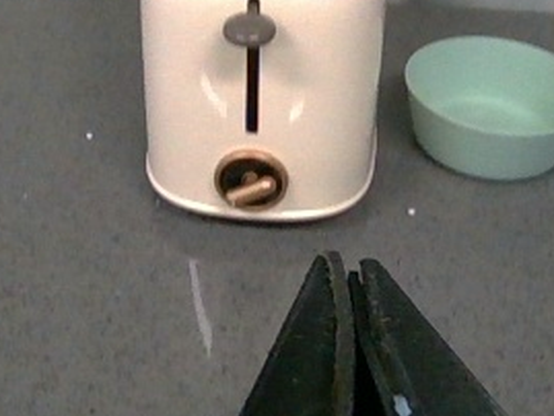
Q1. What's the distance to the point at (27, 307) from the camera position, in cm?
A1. 42.2 cm

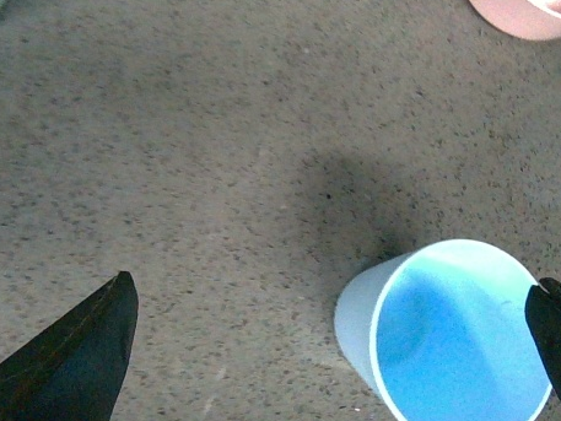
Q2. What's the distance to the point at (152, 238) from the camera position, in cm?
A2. 24.4 cm

